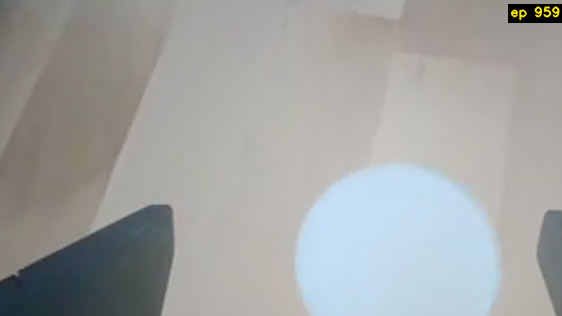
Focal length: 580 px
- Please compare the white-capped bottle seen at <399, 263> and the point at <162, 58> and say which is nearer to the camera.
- The white-capped bottle seen at <399, 263>
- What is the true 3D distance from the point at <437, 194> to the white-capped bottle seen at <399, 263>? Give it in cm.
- 1.8 cm
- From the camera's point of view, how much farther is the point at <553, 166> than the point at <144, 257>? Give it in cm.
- 10.5 cm
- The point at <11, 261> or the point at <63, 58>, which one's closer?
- The point at <11, 261>
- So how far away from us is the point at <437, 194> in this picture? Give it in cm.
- 13.2 cm
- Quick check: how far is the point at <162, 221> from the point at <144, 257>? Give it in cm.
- 1.0 cm
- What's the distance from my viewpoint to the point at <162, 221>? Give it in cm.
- 10.1 cm
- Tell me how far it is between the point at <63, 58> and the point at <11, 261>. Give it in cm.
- 8.6 cm
